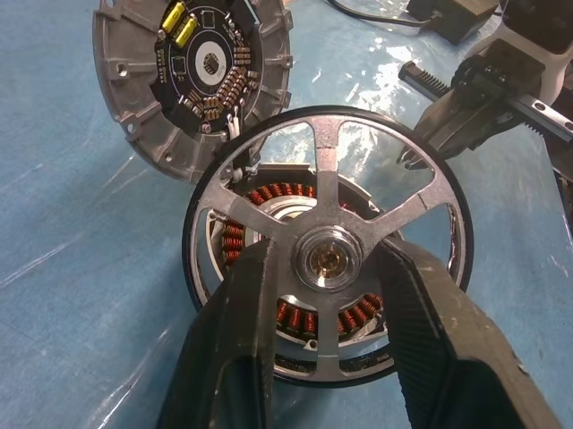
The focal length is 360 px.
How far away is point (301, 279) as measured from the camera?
0.096 meters

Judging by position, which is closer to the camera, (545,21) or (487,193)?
(545,21)

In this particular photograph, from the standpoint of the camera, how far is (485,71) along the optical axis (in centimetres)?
18.3

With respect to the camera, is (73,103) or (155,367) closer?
(155,367)

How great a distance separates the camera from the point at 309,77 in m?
0.304

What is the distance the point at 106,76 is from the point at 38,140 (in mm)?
101

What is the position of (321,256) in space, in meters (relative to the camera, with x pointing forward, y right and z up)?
(0.094, 0.009, -0.011)

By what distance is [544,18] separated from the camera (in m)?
0.163

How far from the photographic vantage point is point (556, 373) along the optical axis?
0.193 meters

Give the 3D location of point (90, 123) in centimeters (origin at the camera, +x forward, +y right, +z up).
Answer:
(19.0, -10.9, 5.1)

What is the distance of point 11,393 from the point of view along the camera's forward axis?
112 mm

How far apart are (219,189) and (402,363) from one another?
0.202 feet

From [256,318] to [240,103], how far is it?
115mm

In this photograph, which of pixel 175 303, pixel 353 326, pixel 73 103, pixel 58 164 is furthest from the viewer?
pixel 73 103

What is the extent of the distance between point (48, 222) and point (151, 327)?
6.5 cm

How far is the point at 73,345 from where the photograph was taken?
126mm

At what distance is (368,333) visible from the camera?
115 millimetres

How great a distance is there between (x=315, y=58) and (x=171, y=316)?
27.4 centimetres

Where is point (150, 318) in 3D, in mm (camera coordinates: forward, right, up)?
(140, -55, -41)

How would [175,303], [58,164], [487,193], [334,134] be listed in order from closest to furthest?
[334,134] < [175,303] < [58,164] < [487,193]

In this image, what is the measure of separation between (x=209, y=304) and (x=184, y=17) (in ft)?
0.338

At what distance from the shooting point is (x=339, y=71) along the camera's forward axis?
331mm

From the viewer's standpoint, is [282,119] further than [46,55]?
No
